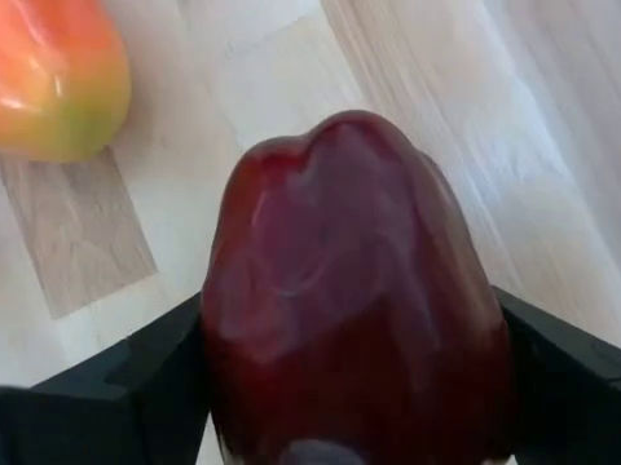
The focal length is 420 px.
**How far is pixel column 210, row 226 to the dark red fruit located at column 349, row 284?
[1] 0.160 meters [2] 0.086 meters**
[2]

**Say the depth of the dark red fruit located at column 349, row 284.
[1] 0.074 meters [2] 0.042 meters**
[1]

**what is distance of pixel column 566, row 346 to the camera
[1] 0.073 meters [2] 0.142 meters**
[1]

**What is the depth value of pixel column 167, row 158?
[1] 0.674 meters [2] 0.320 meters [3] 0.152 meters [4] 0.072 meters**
[3]

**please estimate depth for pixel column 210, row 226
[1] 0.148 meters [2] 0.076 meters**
[1]

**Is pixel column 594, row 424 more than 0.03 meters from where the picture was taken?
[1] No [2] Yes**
[2]

